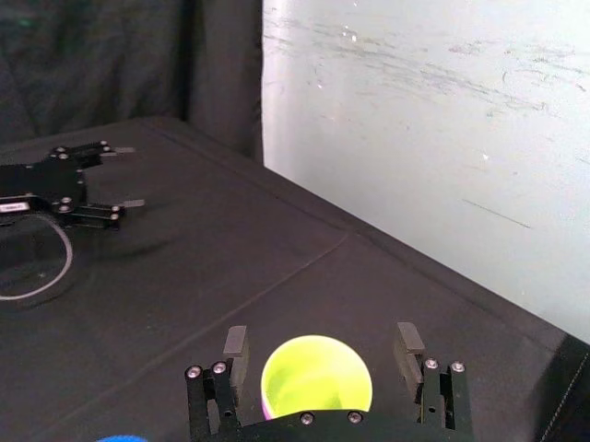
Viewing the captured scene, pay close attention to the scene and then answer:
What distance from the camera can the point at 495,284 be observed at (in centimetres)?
68.1

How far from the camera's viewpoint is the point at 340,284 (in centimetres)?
40.5

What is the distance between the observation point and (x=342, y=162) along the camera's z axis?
864 millimetres

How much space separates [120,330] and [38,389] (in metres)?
0.074

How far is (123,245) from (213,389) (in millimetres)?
342

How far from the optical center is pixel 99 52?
67.8 centimetres

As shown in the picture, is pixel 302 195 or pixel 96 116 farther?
pixel 96 116

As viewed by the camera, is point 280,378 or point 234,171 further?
point 234,171

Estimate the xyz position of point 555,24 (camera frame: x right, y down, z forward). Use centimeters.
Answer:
(34.2, -27.0, 48.0)

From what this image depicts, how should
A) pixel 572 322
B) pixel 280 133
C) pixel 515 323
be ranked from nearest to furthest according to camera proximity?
pixel 515 323, pixel 572 322, pixel 280 133

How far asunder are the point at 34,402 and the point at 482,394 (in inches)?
14.28

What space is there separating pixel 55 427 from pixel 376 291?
1.004 feet

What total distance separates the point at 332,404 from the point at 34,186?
1.056 feet

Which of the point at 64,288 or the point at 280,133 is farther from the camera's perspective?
the point at 280,133

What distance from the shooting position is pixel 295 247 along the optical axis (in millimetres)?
457

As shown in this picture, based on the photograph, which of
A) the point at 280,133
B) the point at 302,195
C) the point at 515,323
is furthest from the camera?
the point at 280,133

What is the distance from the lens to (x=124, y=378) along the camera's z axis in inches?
11.88

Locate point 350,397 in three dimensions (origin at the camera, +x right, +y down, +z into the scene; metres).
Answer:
(0.034, 0.112, 0.236)

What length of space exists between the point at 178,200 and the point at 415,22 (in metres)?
0.495

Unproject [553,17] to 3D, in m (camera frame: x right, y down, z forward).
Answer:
(0.339, -0.280, 0.479)

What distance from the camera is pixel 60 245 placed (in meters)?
0.433

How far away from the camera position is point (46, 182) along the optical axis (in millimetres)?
337

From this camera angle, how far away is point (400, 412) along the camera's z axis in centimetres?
28.8
